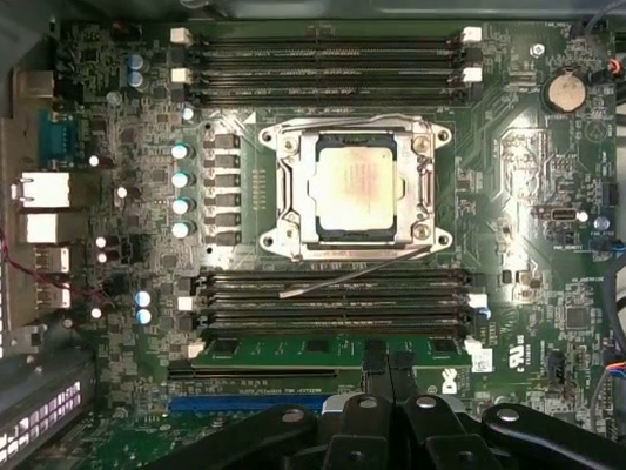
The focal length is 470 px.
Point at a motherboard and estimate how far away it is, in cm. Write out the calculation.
Pixel: (294, 199)
Endpoints: (31, 246), (613, 240)
Size in the image = sqrt((613 - 31)^2 + (246 - 240)^2) = 582 px
Physical size ≈ 30.1 cm
Distance from the camera = focal length * physical size / size in the image = 470 * 30.1 / 582 = 24.3 cm
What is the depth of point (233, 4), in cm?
23.7
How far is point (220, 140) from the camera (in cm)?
24.3
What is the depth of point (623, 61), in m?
0.27
